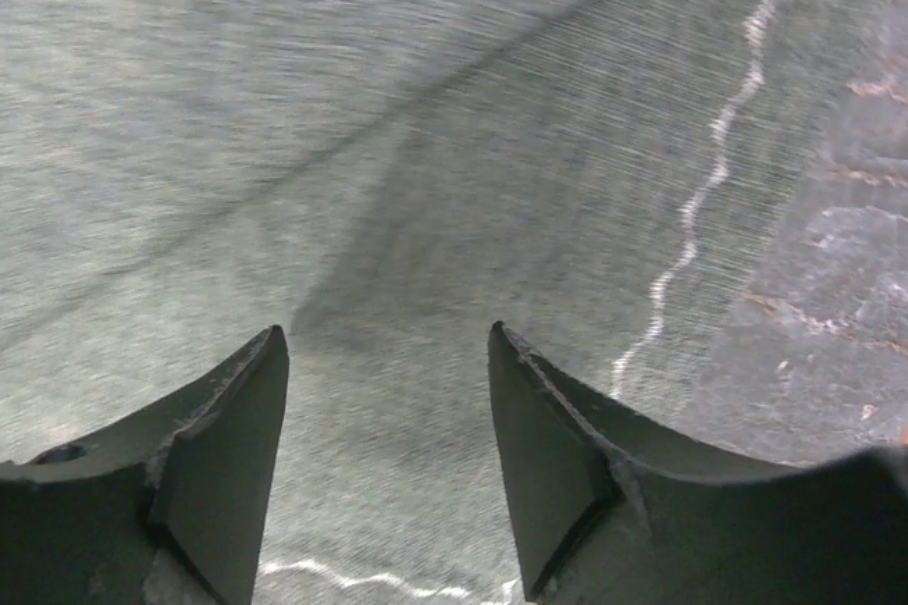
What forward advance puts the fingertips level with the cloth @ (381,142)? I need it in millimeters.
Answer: 39
